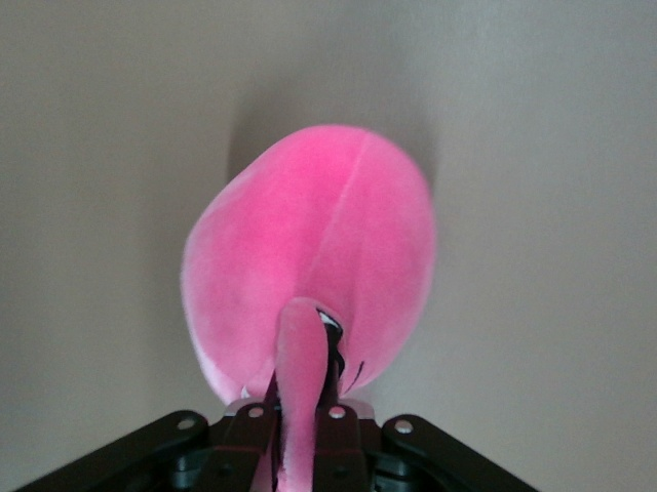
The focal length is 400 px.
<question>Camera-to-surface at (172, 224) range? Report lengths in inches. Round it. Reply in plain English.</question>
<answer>From where the picture was taken, the surface at (172, 224) is about 13 inches away.</answer>
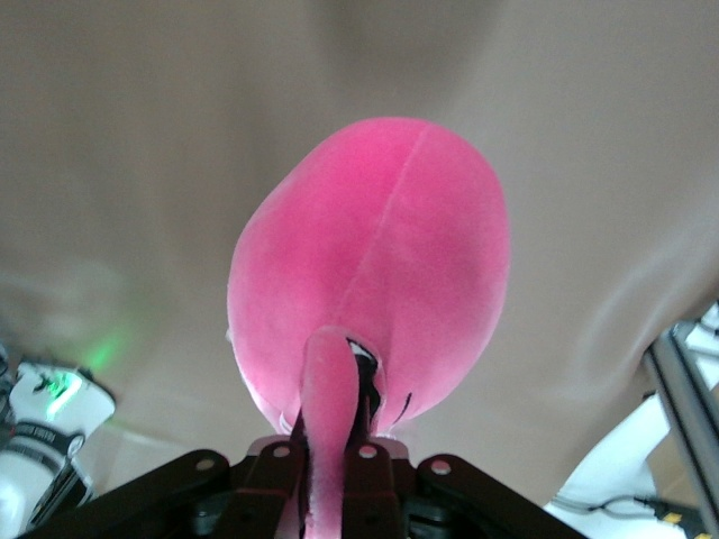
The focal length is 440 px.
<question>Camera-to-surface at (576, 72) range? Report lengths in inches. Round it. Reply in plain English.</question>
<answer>From where the picture was taken, the surface at (576, 72) is about 15 inches away.</answer>
